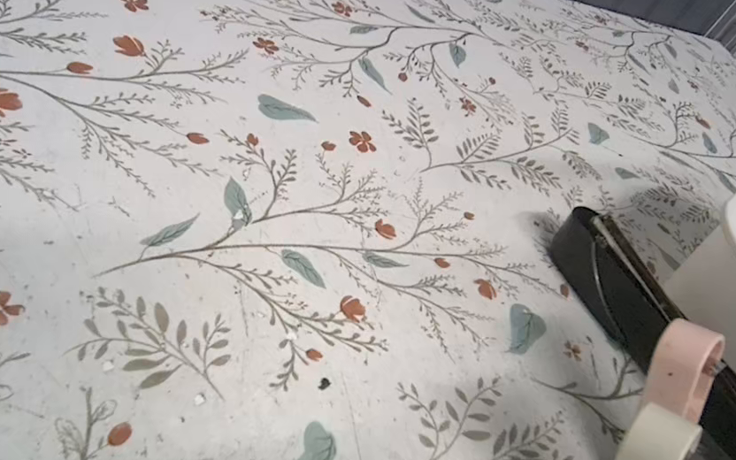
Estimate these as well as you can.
Give me the depth of the surface at x=282, y=326. Report lengths in cm. No need to be exact.
23 cm.
whats closer to the camera the surface at x=241, y=15 or the surface at x=426, y=430
The surface at x=426, y=430.
Give me the direct distance from the surface at x=282, y=326 to the surface at x=679, y=118. Report lengths in cm. No need to be exact.
46 cm.
At what distance from the camera does the surface at x=272, y=414 appear in cm? No need to be exact.
20 cm.
